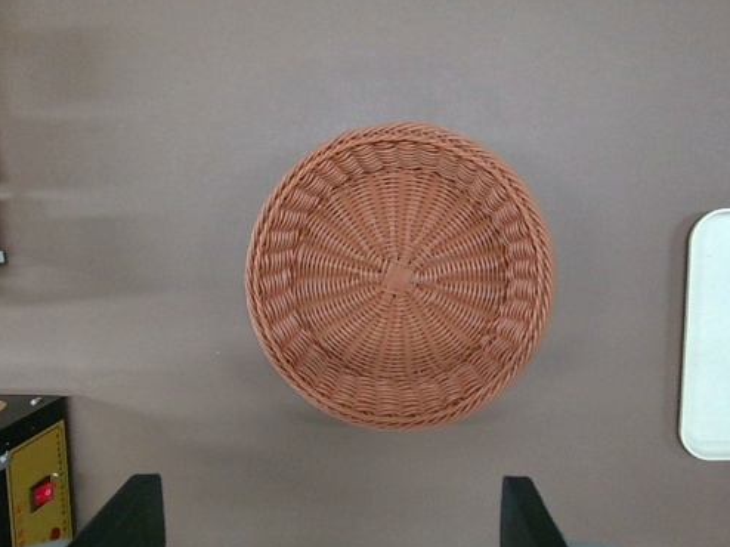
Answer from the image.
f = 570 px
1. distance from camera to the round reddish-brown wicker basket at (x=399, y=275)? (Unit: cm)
58.6 cm.
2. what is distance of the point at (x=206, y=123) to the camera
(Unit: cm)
59.7 cm.
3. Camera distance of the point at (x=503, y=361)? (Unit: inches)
21.9 in.
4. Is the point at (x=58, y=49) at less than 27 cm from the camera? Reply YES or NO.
NO.
